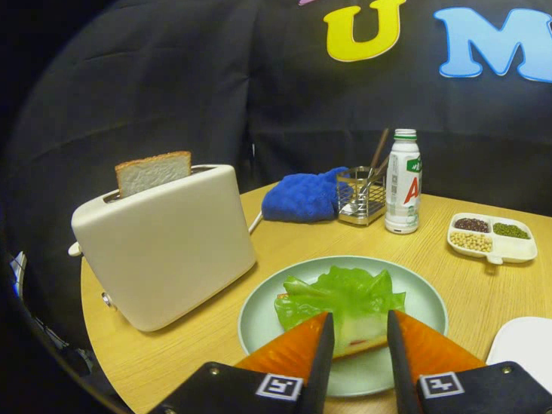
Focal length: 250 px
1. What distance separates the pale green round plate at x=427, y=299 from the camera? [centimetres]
20.1
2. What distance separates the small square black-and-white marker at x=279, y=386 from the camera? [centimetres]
6.3
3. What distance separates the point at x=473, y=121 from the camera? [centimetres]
40.6
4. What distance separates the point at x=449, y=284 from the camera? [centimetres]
23.7
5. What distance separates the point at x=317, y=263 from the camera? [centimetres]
30.1
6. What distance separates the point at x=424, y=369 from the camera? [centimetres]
6.1
